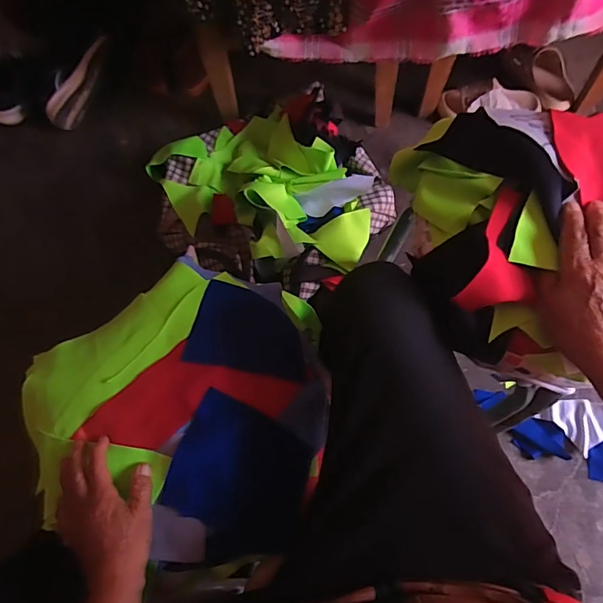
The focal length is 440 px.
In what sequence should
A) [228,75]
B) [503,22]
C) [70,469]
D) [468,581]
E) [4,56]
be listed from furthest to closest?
[4,56]
[228,75]
[503,22]
[70,469]
[468,581]

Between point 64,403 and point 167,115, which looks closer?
point 64,403

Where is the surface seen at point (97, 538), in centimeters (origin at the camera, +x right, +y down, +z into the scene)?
(-19.7, 23.0, 43.0)

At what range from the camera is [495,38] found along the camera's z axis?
0.695 metres

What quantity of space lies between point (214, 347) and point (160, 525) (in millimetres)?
203

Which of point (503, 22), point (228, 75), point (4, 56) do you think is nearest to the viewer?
point (503, 22)

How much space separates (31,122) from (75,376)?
2.557 feet

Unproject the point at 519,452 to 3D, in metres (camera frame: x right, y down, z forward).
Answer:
(0.383, 0.265, 0.782)

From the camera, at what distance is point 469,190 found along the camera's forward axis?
0.450 meters

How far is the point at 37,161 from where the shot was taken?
3.189 feet

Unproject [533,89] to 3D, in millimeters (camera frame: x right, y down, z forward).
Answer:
(531, -484, 1015)

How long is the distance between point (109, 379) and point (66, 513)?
144 mm

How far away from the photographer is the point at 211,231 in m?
0.875

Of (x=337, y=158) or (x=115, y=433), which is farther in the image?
(x=337, y=158)

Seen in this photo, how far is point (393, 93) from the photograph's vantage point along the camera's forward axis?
3.058ft

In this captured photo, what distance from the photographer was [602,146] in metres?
0.433

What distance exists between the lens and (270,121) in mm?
955

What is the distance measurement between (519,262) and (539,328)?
0.065 metres

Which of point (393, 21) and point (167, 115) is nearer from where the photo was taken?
point (393, 21)

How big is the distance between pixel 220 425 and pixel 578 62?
1.272m

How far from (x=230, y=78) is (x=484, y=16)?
19.11 inches

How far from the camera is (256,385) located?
512 mm

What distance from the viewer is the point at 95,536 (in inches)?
17.03
